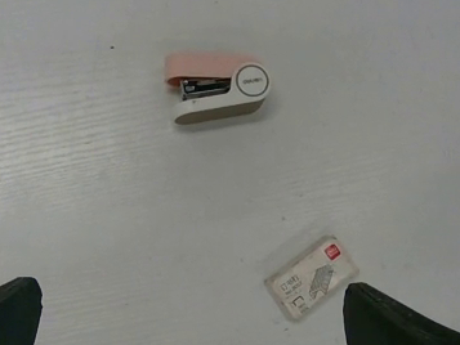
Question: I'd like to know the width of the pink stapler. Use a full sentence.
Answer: The physical width of the pink stapler comes out to 0.040 m.

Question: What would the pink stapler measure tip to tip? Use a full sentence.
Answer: The estimated length of the pink stapler is 0.057 m.

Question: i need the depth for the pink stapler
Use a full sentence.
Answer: The pink stapler appears at a camera distance of 0.319 m.

